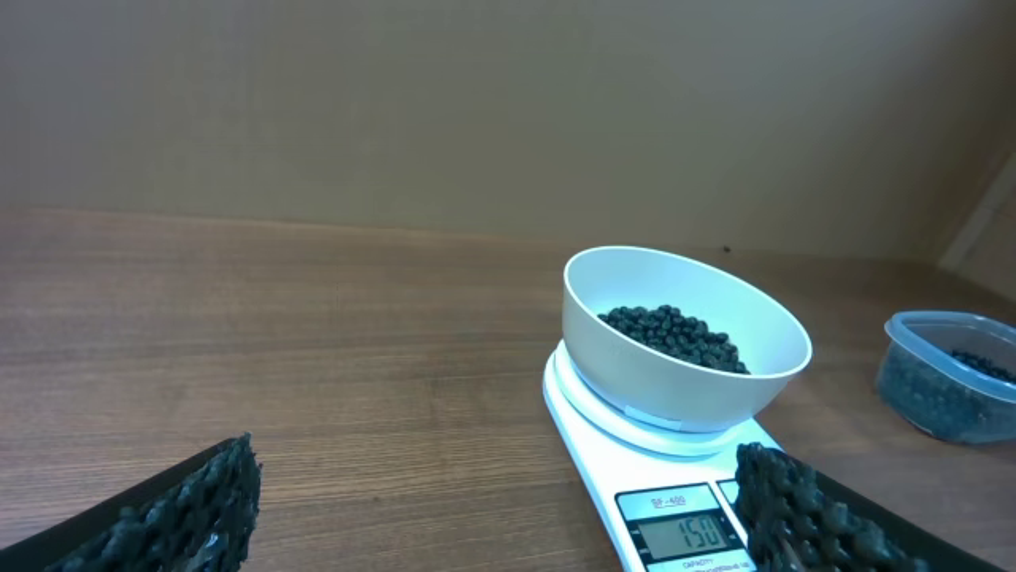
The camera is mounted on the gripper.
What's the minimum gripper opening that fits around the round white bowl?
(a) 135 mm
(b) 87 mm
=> a
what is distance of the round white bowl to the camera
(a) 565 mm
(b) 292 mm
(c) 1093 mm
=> b
